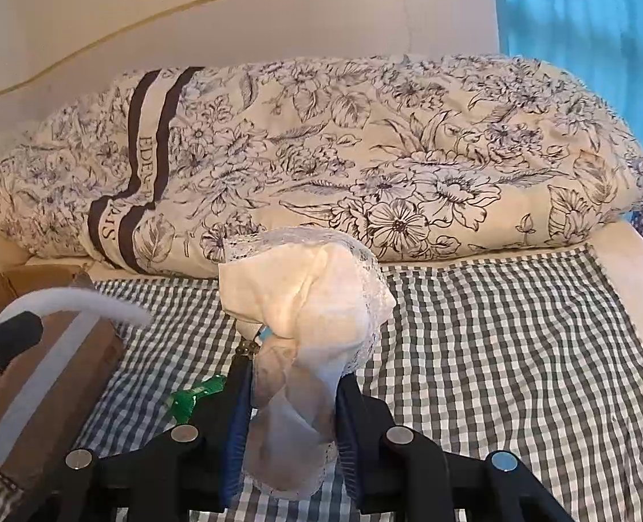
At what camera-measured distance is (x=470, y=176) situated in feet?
1.660

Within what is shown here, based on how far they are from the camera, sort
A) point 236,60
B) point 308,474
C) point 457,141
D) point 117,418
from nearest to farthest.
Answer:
point 308,474 < point 117,418 < point 457,141 < point 236,60

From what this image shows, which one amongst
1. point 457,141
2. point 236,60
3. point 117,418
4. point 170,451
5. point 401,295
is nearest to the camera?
point 170,451

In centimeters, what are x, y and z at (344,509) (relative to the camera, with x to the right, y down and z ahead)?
(2.4, 21.2, 24.9)

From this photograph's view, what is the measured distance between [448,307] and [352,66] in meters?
0.578

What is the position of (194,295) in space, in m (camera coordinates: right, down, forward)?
(-0.198, 0.054, 0.529)

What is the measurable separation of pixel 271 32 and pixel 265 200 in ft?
2.687

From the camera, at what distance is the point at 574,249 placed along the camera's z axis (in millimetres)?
453

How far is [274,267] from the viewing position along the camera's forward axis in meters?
0.106

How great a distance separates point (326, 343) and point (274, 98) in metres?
0.757

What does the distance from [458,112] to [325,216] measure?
35.6cm

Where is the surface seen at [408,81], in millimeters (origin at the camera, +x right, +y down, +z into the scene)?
(187, -374, 657)

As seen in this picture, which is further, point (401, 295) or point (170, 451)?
point (401, 295)

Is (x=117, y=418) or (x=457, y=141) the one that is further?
(x=457, y=141)

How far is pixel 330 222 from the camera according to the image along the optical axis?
0.508 m

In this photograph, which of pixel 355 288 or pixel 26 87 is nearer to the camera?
pixel 355 288

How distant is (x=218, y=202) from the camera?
60.4 cm

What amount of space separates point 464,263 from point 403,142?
26.3 cm

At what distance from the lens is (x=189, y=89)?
76.3 centimetres

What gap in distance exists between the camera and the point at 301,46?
3.402ft

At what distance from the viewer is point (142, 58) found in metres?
1.080

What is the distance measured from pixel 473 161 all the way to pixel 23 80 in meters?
1.895

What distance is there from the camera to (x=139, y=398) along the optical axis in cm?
36.4
